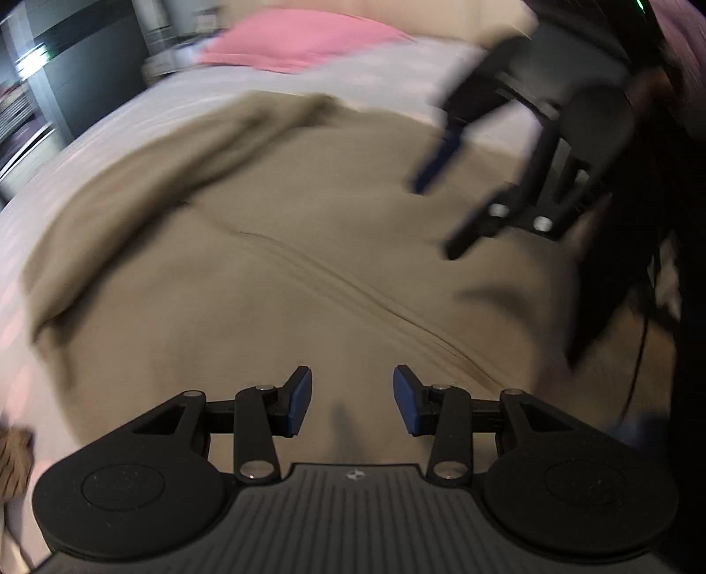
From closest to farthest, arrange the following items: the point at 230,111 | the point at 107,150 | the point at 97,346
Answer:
the point at 97,346
the point at 230,111
the point at 107,150

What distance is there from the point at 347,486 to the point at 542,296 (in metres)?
0.249

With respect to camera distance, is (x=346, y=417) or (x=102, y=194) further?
(x=102, y=194)

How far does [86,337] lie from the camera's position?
0.849 ft

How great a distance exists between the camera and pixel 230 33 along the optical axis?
0.925 meters

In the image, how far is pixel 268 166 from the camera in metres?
0.388

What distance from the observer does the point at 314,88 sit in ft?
2.026

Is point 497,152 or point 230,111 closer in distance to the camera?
point 497,152

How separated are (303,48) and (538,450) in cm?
102.5

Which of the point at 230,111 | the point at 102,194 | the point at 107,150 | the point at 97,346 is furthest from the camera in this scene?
the point at 107,150

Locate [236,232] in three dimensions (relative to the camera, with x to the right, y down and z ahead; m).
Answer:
(-0.121, -0.064, 0.322)

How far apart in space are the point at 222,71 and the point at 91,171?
2.100 ft

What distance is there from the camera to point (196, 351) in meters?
0.249

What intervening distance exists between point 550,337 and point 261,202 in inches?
12.41

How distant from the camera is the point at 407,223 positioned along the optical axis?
0.306m

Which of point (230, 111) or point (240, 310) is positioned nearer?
point (240, 310)

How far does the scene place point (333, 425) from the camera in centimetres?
20.7

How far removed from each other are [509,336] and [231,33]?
1.387m

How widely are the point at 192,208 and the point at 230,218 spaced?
6.8 centimetres

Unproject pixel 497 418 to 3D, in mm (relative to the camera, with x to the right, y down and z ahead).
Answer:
(42, 36, 87)

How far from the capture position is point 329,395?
0.716 ft

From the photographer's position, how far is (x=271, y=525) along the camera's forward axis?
0.154ft

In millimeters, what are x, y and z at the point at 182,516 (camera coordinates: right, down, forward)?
(-31, 40, 44)
